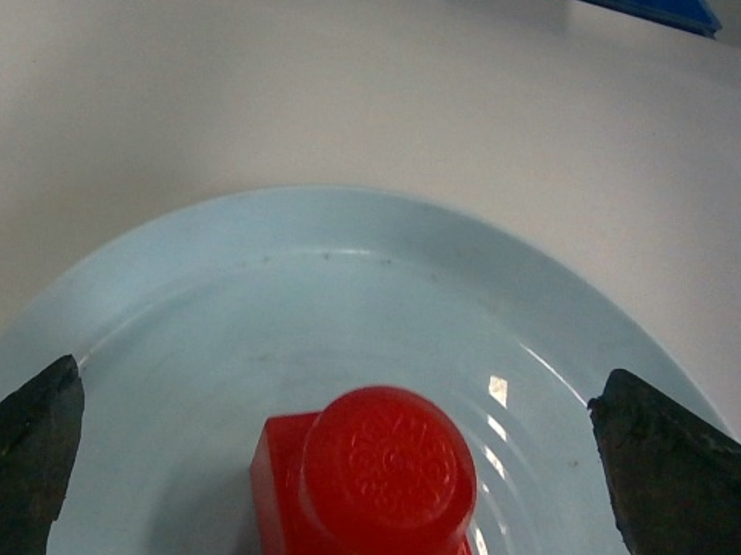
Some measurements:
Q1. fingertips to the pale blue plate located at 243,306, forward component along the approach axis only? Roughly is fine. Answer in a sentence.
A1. The forward offset of the pale blue plate located at 243,306 from the gripper's fingertips along the gripper's pointing direction is 6 cm.

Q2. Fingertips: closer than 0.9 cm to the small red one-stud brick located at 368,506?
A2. No

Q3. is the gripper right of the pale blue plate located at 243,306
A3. Yes

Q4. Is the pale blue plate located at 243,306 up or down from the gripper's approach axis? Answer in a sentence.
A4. In the gripper's own frame, the vertical direction toward the pale blue plate located at 243,306 is down.

